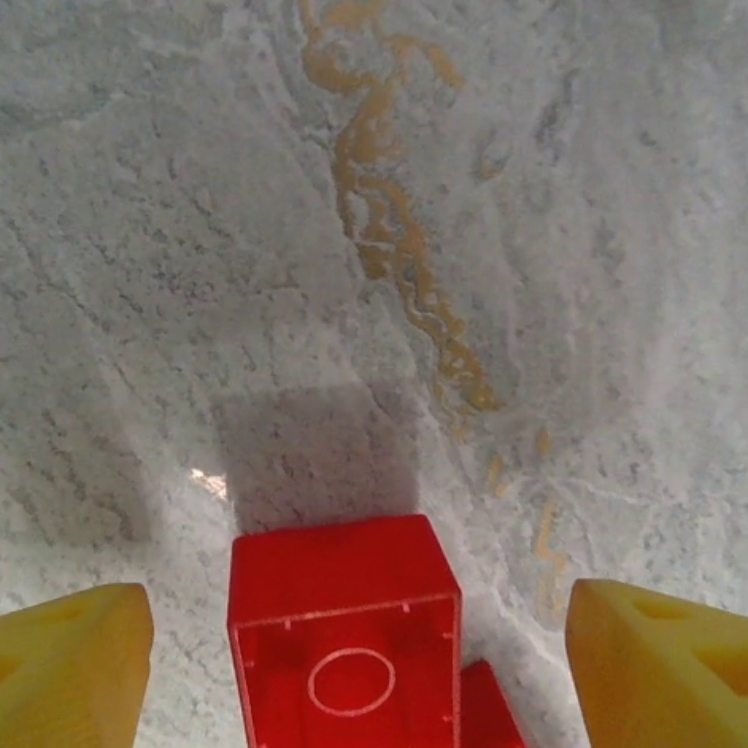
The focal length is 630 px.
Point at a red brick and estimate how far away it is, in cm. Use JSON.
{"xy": [343, 628], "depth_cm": 8.8}
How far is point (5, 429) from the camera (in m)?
0.092
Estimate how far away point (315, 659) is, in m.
0.089
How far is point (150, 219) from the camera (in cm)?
8.5
